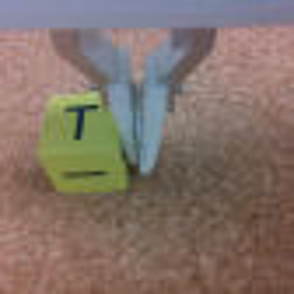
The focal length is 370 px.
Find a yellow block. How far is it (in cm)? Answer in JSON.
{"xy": [78, 152], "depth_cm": 15.8}
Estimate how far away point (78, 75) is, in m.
0.24
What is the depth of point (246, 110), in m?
0.21
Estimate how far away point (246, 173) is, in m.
0.18
